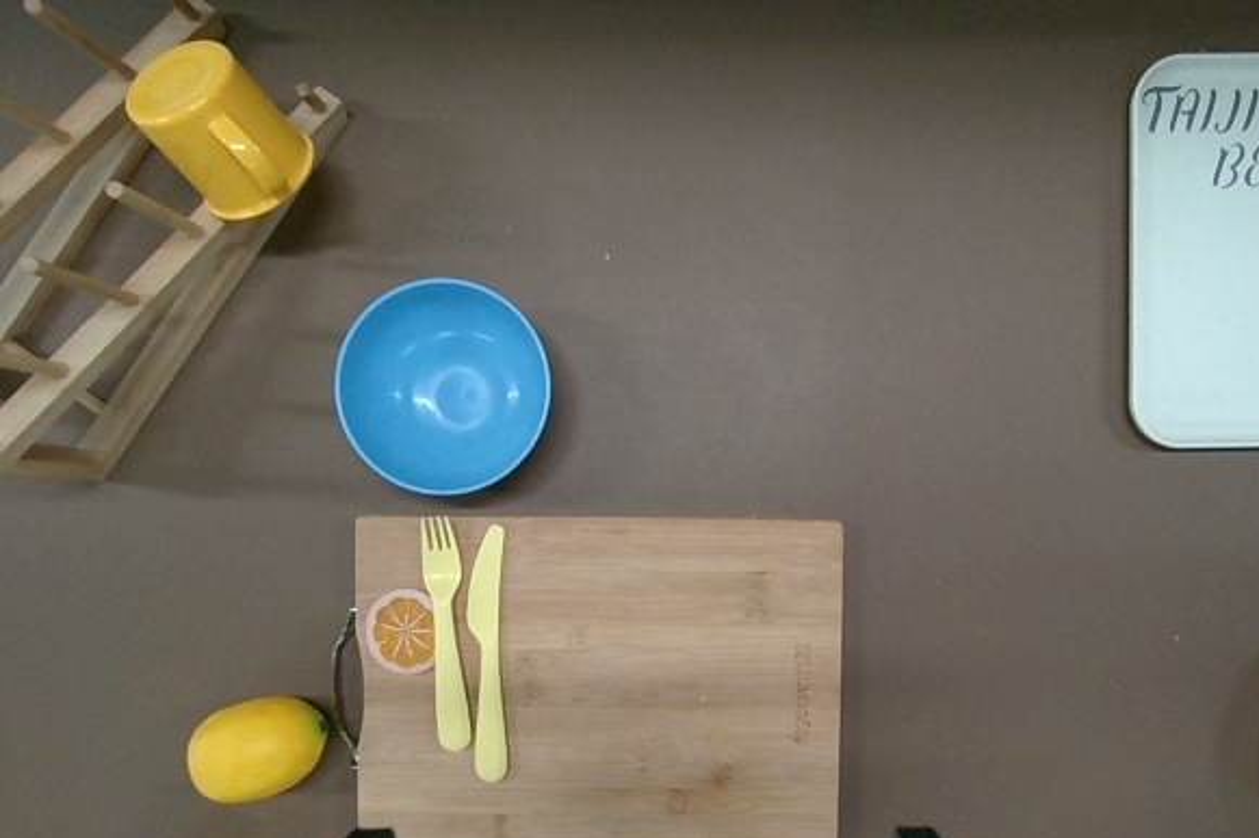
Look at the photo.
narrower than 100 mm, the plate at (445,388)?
No.
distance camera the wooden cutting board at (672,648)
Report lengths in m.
Roughly 0.569 m.
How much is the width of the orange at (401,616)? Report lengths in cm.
Approximately 4.8 cm.
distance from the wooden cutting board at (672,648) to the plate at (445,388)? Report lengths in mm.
The distance is about 232 mm.
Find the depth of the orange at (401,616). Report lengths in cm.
The camera is 56.2 cm from the orange at (401,616).
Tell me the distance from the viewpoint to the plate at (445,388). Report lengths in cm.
It's about 56.2 cm away.
